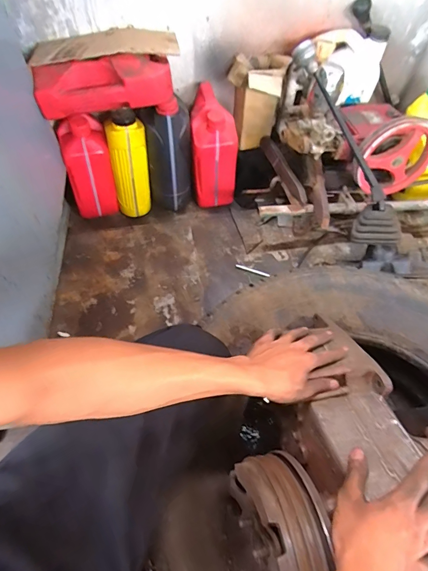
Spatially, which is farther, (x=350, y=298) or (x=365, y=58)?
(x=365, y=58)

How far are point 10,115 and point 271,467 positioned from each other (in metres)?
0.80

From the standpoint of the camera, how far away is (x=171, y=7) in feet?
2.64

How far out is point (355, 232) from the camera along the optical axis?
817 mm

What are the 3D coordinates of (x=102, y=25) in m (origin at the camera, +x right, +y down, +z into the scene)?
(-0.259, -0.605, 0.817)

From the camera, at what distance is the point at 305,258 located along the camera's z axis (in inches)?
37.87

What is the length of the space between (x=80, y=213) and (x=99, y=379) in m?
0.79

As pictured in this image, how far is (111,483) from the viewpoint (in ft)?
1.23

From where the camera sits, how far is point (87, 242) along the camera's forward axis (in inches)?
38.40

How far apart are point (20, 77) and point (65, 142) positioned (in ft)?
0.56

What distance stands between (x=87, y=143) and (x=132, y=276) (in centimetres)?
33.4

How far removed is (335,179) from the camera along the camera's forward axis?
912 millimetres

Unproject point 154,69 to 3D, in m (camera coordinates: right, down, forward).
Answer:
(-0.127, -0.463, 0.754)

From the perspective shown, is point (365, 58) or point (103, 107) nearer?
point (103, 107)

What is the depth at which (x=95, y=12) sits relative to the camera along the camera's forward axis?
78.3 centimetres

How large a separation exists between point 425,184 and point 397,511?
896 mm

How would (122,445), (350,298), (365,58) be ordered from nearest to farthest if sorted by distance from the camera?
(122,445) → (350,298) → (365,58)

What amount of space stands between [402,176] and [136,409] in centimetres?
84.9

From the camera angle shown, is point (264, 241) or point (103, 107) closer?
point (103, 107)

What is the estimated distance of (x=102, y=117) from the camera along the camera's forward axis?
0.82 meters

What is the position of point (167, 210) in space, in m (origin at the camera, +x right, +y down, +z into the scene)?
(-0.135, -0.221, 1.031)

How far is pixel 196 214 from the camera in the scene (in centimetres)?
103.9

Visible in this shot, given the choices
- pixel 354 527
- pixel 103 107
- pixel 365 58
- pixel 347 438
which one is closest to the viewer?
pixel 354 527
